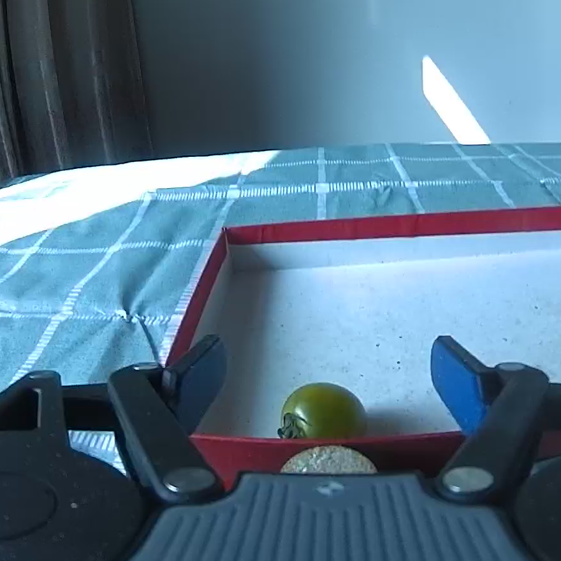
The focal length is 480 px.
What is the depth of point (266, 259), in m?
0.325
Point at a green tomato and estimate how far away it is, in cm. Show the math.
Pixel: (319, 410)
Endpoints: (282, 410), (365, 411)
Span in pixels = √((365 − 282)² + (411 − 410)²) = 83 px
Physical span ≈ 3.3 cm
Depth = focal length × physical span ÷ span in pixels = 480 × 3.3 ÷ 83 = 19.1 cm
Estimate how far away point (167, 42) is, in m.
1.133
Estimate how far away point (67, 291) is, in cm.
30.6
